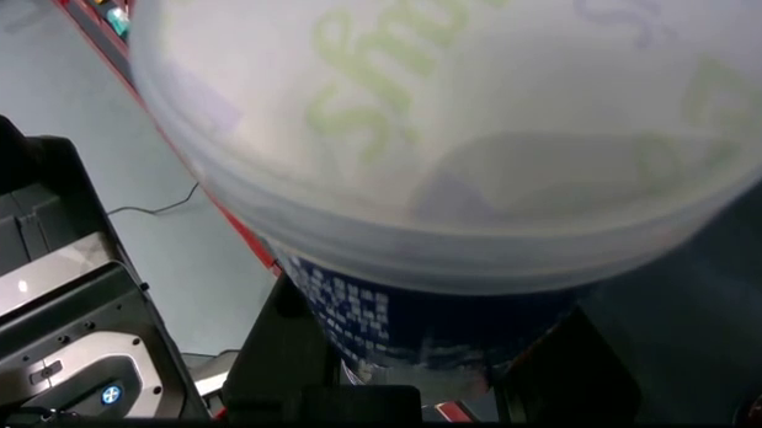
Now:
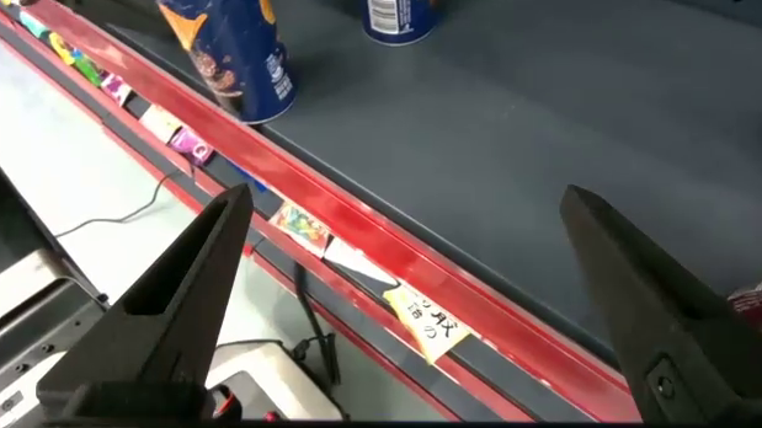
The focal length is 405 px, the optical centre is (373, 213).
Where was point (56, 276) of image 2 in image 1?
[109, 259]
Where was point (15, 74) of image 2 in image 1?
[86, 62]
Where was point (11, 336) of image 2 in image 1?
[60, 308]
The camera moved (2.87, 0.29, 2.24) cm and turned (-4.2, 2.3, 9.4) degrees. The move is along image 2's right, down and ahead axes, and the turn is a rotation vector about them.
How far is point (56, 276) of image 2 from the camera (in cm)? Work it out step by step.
Match in image 1: (109, 259)
Lens distortion: small
With the camera's turn undone = (109, 259) rotated by (4.2, -2.3, -9.4) degrees = (97, 275)
Shift in x = 97 − 56 = 41 px
Pixels from centre = 97 − 373 = -276 px
Depth = (focal length × move right − pixels from centre × move ahead) ÷ shift = (405 × 2.87 − (-276) × 2.24) ÷ 41 = (1162.35 − (-618.24)) ÷ 41 = 1780.59 ÷ 41 = 43.4 cm
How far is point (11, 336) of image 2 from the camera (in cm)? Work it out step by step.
Match in image 1: (60, 308)
Lens distortion: small
With the camera's turn undone = (60, 308) rotated by (4.2, -2.3, -9.4) degrees = (57, 331)
Shift in x = 57 − 11 = 46 px
Pixels from centre = 57 − 373 = -316 px
Depth = (focal length × move right − pixels from centre × move ahead) ÷ shift = (405 × 2.87 − (-316) × 2.24) ÷ 46 = (1162.35 − (-707.84)) ÷ 46 = 1870.19 ÷ 46 = 40.7 cm
